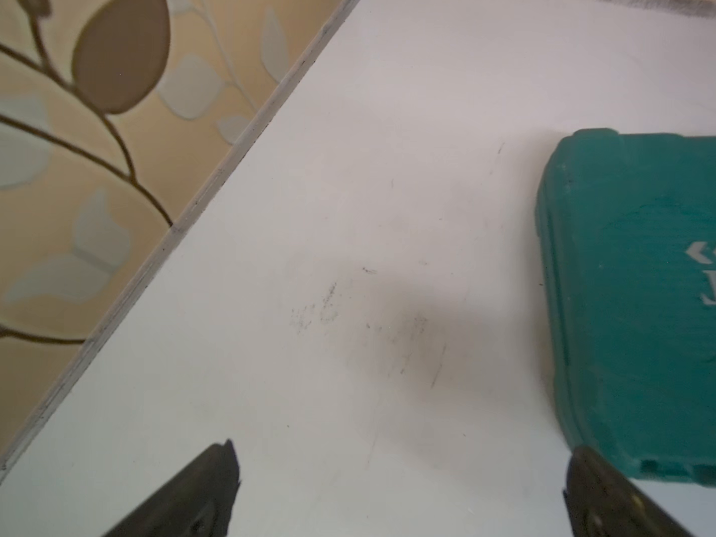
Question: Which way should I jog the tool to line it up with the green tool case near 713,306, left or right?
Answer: right

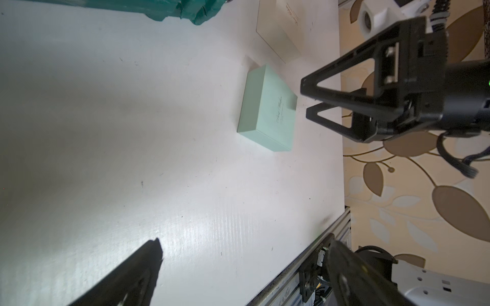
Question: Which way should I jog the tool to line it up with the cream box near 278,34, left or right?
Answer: right

